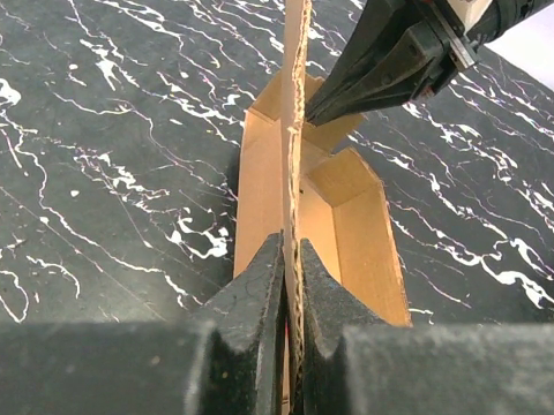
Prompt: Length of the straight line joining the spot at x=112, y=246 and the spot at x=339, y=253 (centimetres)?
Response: 15.9 centimetres

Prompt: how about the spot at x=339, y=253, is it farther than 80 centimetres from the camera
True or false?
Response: False

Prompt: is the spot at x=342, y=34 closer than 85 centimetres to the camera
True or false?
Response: True

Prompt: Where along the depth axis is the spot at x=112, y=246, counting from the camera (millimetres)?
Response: 297 millimetres

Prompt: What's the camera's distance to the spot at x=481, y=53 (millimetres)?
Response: 615 millimetres

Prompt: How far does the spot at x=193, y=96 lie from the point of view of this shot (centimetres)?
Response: 39.4 centimetres

